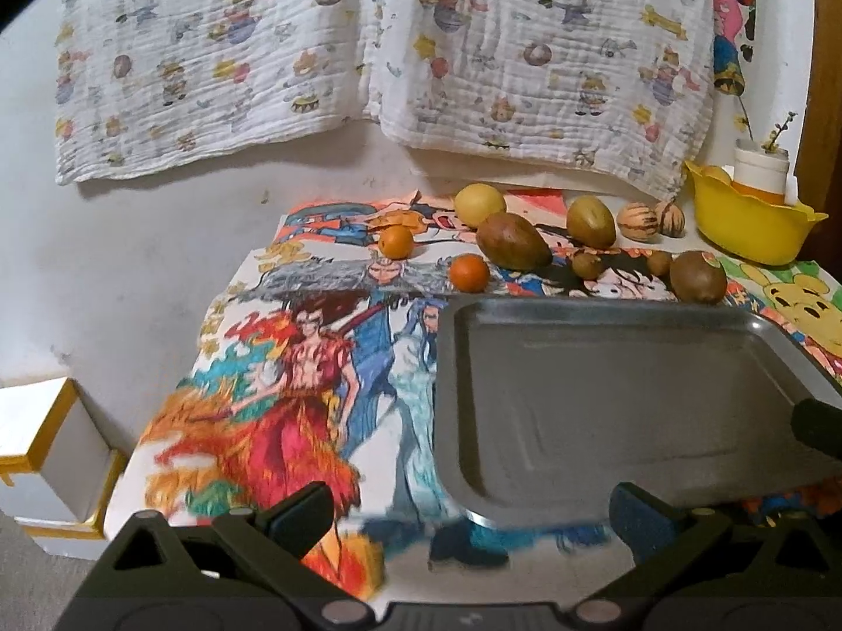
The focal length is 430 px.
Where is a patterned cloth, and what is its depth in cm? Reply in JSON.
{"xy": [176, 69], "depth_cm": 35.1}
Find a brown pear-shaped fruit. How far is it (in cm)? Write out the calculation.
Pixel: (508, 238)
Opposite edges: (488, 216), (533, 269)
Size in the image = sqrt((533 - 488)**2 + (269 - 216)**2) = 70 px
Physical size ~ 6.6 cm
Distance = focal length * physical size / size in the image = 430 * 6.6 / 70 = 40.5 cm
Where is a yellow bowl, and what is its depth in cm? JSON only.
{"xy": [754, 229], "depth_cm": 44.6}
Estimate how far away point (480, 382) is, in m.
0.270
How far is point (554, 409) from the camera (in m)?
0.254
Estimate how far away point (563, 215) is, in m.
0.556
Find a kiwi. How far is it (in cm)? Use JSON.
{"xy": [696, 280], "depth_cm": 35.6}
